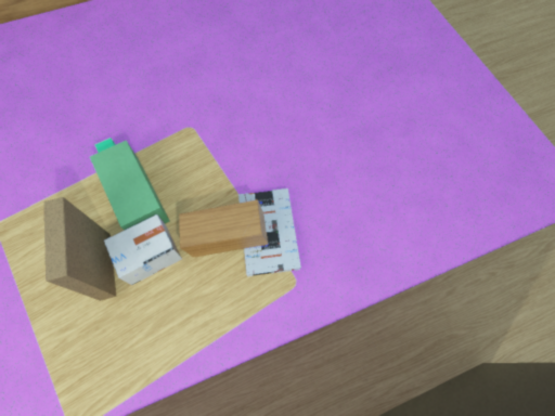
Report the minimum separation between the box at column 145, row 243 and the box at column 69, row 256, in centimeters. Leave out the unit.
0.8
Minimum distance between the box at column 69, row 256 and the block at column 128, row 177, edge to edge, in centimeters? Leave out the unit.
2.7
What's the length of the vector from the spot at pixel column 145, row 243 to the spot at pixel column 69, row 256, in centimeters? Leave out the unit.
9.4
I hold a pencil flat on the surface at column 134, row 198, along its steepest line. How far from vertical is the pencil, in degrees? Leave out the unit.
90
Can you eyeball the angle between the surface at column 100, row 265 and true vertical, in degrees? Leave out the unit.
0
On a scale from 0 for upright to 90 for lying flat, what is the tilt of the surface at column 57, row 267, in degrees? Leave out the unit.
90
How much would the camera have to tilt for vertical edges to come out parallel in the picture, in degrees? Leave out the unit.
66
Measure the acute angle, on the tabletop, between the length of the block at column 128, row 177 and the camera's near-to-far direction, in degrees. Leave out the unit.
31
